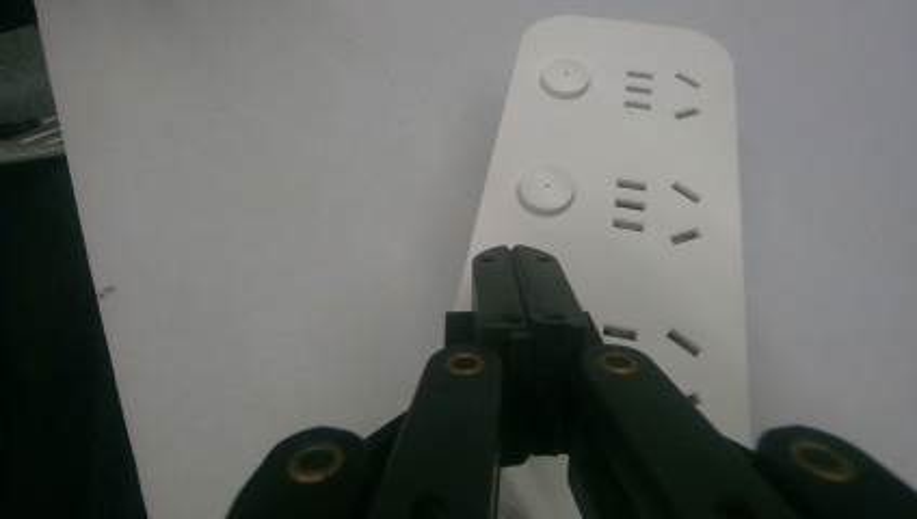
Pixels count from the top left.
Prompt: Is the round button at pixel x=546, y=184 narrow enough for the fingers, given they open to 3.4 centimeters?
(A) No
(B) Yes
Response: (B) Yes

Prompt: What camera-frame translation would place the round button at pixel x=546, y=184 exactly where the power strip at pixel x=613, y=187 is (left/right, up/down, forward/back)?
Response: Right by 1.8 centimeters, then down by 0.0 centimeters, then forward by 0.1 centimeters.

